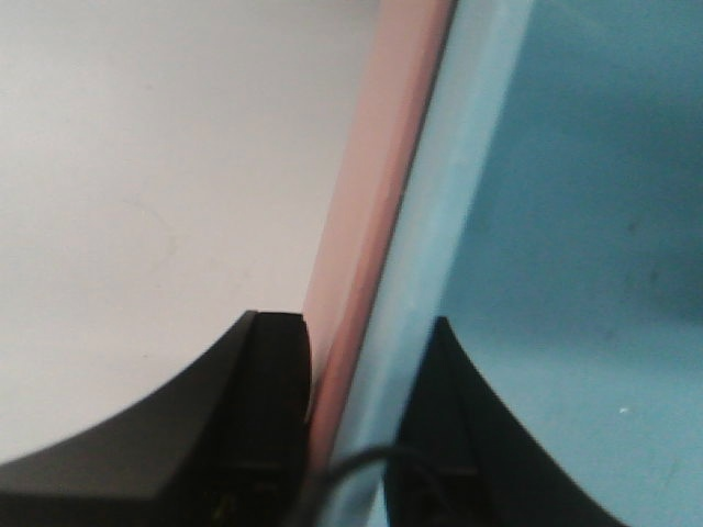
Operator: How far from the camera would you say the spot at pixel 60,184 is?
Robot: 0.276 m
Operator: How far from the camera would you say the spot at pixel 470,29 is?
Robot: 0.077 m
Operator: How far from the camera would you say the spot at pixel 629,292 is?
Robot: 0.191 m
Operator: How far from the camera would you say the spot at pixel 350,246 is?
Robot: 0.124 m
